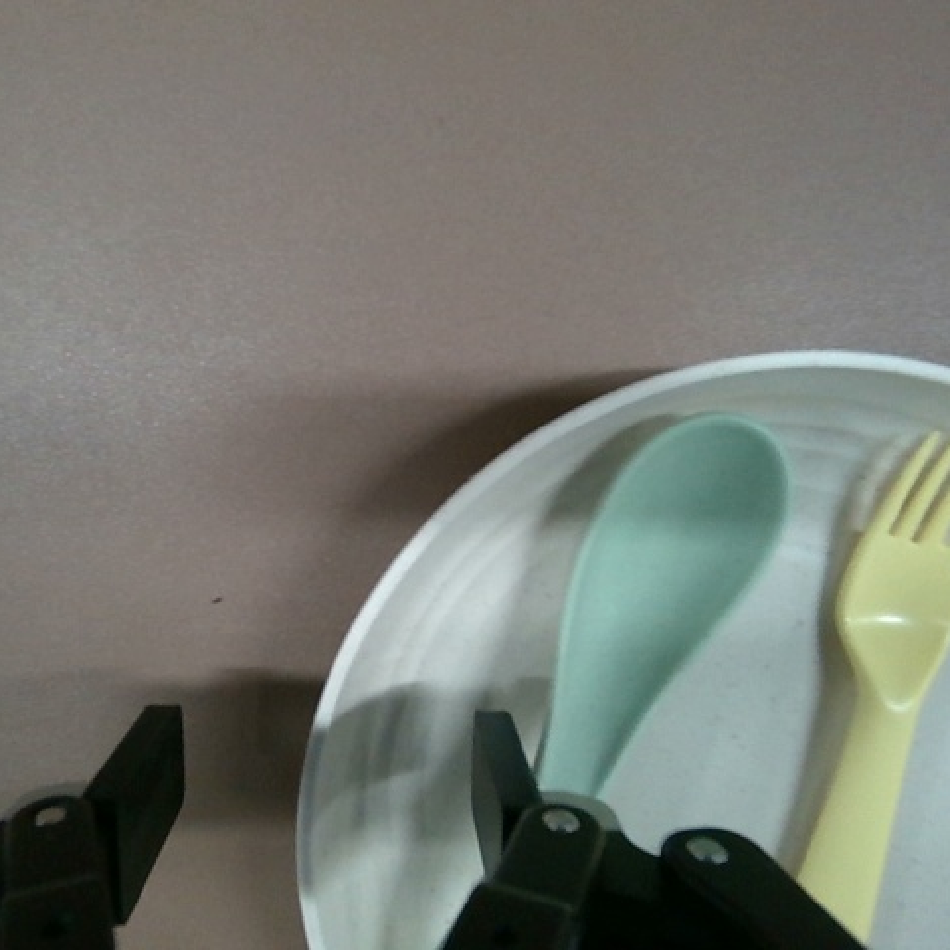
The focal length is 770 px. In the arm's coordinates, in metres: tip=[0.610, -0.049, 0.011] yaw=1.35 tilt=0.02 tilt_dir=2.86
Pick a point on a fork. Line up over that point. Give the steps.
Fork: at (903, 596)
Where the gripper would land: (326, 770)
Error right in the picture ≈ 0.129 m
Error up in the picture ≈ 0.034 m
Picture right, in the arm's axes = (cos(yaw), sin(yaw)) = (cos(1.35), sin(1.35)) = (0.219, 0.976)
Picture up, in the arm's axes = (-sin(yaw), cos(yaw)) = (-0.976, 0.219)
Move = error right × picture right + error up × picture up = 0.129 × (0.219, 0.976) + 0.034 × (-0.976, 0.219) = (-0.005, 0.133) m
Goal = tip + move = (0.610, -0.049) + (-0.005, 0.133) = (0.605, 0.084) m
Distance to move = √((-0.005)² + 0.133²) = 0.133 m
Already lined up (within 0.02 m)? 0.133 ≥ 0.02, so no
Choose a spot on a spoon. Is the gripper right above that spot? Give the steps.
Spoon: at (665, 557)
Where the gripper would land: (326, 770)
Error right in the picture ≈ 0.075 m
Error up in the picture ≈ 0.045 m
Picture right, in the arm's axes = (cos(yaw), sin(yaw)) = (cos(1.35), sin(1.35)) = (0.219, 0.976)
Picture up, in the arm's axes = (-sin(yaw), cos(yaw)) = (-0.976, 0.219)
Move = error right × picture right + error up × picture up = 0.075 × (0.219, 0.976) + 0.045 × (-0.976, 0.219) = (-0.027, 0.083) m
Goal = tip + move = (0.610, -0.049) + (-0.027, 0.083) = (0.583, 0.034) m
Distance to move = √((-0.027)² + 0.083²) = 0.087 m
Lined up (within 0.02 m)? 0.087 ≥ 0.02, so no
